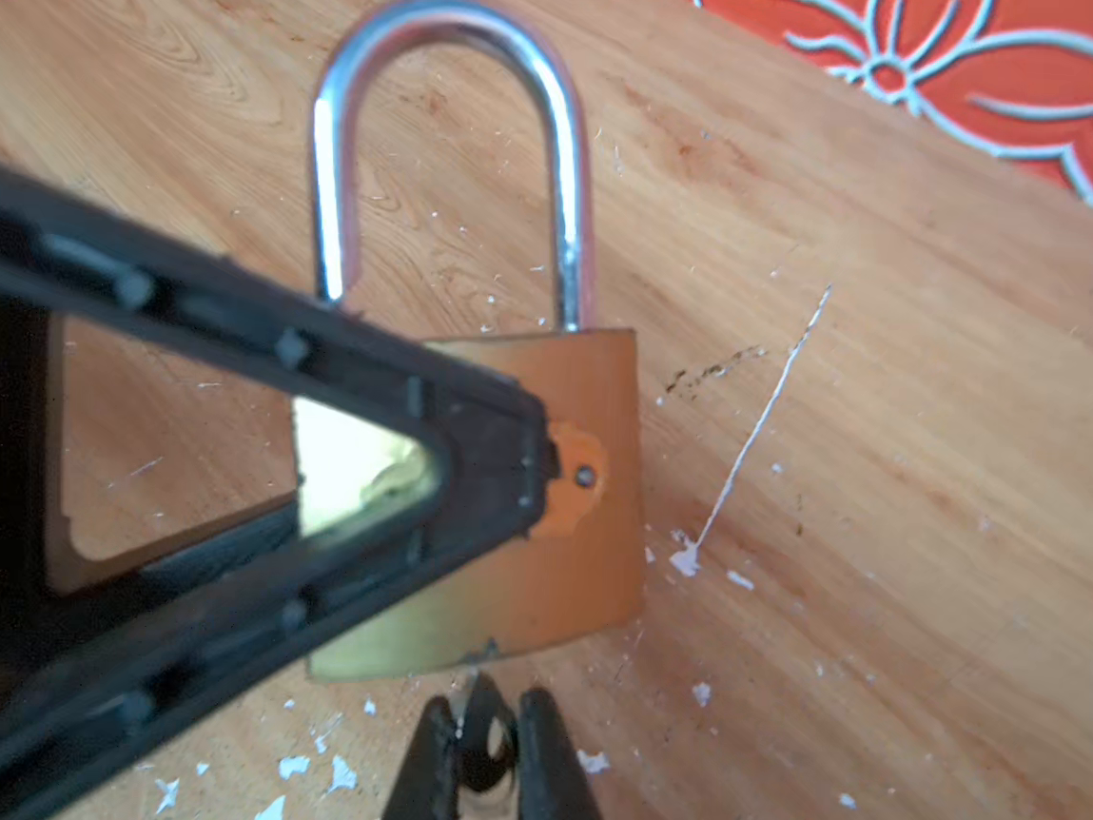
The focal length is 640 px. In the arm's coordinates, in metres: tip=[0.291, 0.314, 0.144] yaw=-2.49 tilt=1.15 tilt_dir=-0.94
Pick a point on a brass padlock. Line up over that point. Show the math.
Brass padlock: pixel (552, 586)
Spot straight below the gripper: (481, 723)
Offset right in the picture ≈ 0.008 m
Offset up in the picture ≈ 0.010 m
Picture right, in the arm's axes = (cos(yaw), sin(yaw)) = (cos(-2.49), sin(-2.49)) = (-0.795, -0.606)
Picture up, in the arm's axes = (-sin(yaw), cos(yaw)) = (0.606, -0.795)
Move = offset right · picture right + offset up · picture up = 0.008 · (-0.795, -0.606) + 0.010 · (0.606, -0.795) = (0.000, -0.013) m
Target = tip + move = (0.291, 0.314) + (0.000, -0.013) = (0.291, 0.301) m
Length of the move = √(0.000² + (-0.013)²) = 0.013 m
Lined up to begin with (within 0.02 m)? 0.013 < 0.02, so yes
